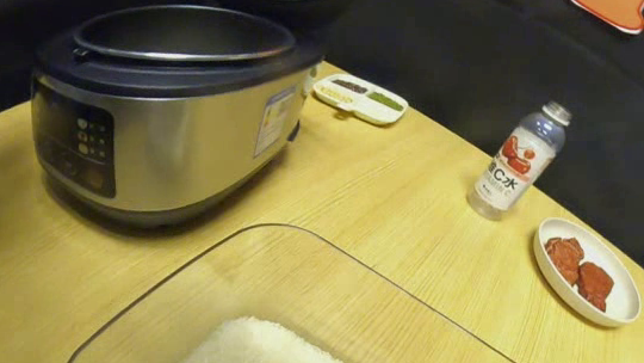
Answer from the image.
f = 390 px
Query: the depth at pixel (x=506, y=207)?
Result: 48.1 centimetres
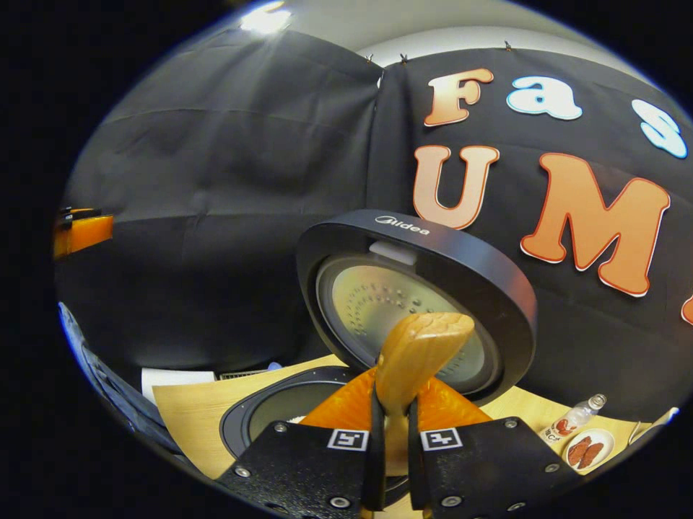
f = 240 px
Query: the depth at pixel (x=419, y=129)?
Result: 69.8 centimetres
